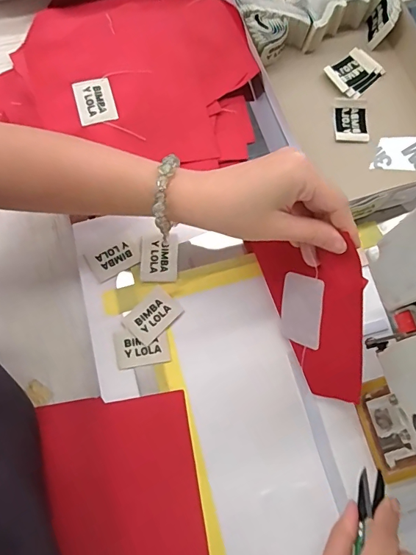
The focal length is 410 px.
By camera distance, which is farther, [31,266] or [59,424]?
[31,266]

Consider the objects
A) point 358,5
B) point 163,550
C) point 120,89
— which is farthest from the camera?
point 358,5

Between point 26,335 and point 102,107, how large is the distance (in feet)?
0.764

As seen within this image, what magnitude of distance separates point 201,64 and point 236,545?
0.470 m

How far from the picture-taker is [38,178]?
0.967ft

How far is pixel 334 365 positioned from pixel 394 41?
1.185 ft

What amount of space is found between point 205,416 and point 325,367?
118 millimetres

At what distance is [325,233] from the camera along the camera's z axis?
0.295 meters

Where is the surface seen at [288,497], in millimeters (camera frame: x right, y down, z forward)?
(68, 185, 349)

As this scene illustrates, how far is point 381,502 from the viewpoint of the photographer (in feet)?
0.989

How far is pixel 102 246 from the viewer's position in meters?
0.403

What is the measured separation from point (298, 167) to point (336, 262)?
8.0cm

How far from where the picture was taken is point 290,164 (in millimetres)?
273

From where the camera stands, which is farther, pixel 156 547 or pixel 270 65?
pixel 270 65

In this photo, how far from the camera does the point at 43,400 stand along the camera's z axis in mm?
391

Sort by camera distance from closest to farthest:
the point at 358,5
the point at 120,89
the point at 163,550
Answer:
the point at 163,550, the point at 120,89, the point at 358,5

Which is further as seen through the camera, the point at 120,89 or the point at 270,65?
the point at 270,65

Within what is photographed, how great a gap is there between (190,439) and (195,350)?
77 mm

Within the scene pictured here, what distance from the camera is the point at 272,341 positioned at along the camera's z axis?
0.381m

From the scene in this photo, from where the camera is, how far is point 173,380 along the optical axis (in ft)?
1.228

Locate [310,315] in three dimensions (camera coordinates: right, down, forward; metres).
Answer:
(0.085, 0.032, 0.344)

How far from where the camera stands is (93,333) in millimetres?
384

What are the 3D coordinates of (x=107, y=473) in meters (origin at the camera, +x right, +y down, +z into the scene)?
(-0.087, 0.170, 0.359)
